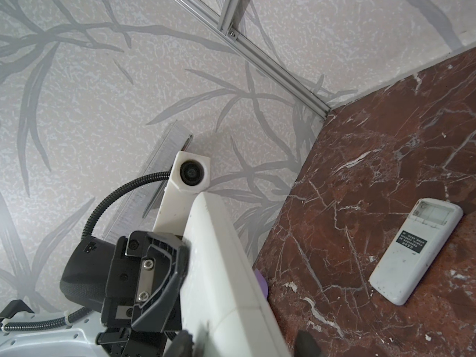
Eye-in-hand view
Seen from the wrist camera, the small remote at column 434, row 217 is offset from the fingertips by 24.8 centimetres right.
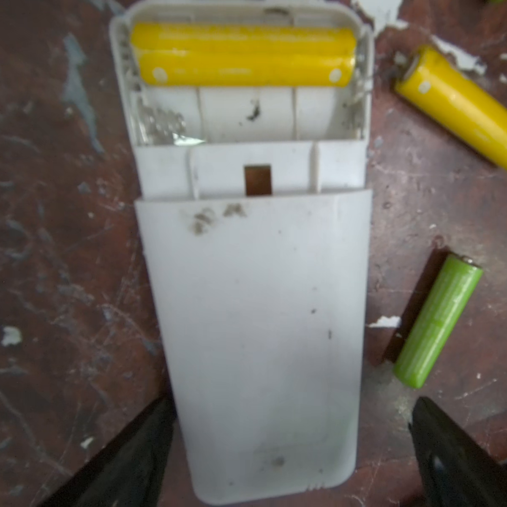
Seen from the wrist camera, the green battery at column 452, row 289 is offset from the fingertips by 4.9 centimetres right.
